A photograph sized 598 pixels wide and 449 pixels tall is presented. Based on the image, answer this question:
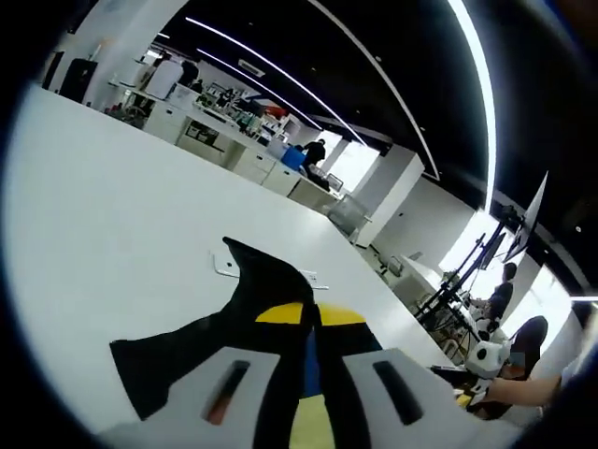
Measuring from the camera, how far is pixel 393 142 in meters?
4.503

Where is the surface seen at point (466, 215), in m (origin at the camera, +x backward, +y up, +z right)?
(-3.672, 0.077, 3.876)

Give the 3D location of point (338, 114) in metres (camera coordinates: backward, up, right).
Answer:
(-5.079, 2.999, 0.876)

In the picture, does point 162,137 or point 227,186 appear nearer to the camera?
point 227,186

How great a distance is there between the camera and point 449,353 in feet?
3.305

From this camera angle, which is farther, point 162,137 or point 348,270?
point 162,137

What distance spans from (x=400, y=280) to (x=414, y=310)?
0.477 meters

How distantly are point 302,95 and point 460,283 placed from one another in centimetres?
608.8

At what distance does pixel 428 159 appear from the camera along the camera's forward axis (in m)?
3.893

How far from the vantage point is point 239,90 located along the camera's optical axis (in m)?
5.000

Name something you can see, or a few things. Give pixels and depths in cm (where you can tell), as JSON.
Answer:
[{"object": "black sleeve", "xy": [257, 285]}, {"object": "white strip", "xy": [224, 265], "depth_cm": 32.3}]

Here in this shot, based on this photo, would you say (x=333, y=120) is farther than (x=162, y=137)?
Yes

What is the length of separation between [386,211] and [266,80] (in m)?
5.164

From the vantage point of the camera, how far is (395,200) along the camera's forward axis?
4.314m

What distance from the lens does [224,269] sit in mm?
313

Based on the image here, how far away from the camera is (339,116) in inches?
199.54

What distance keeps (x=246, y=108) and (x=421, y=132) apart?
467.4 cm

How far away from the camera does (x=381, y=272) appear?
3.049 m
